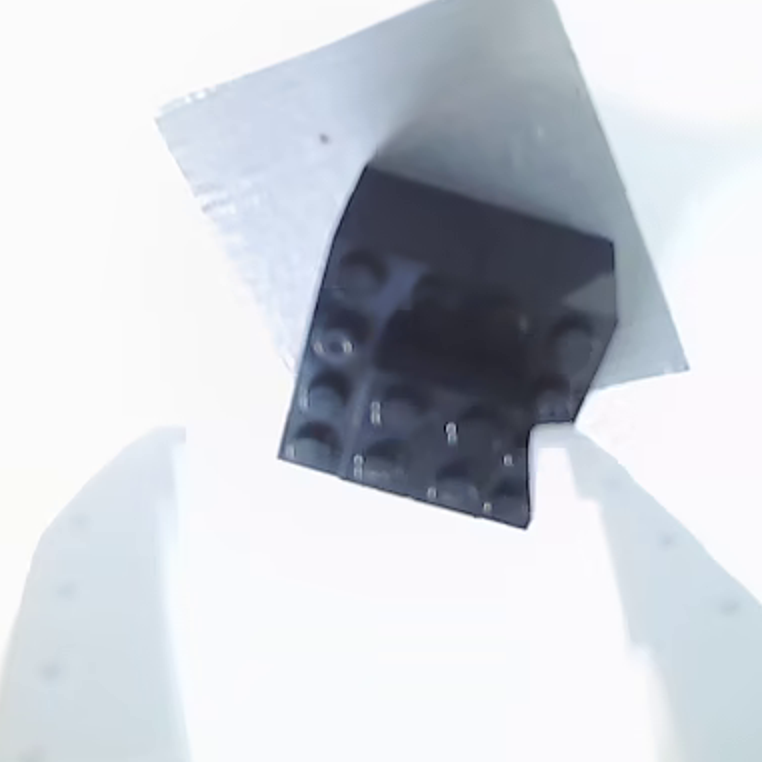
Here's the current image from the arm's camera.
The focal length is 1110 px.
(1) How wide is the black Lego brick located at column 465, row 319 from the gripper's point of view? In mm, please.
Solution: 32 mm
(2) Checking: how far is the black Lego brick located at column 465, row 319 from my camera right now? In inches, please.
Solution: 5 in
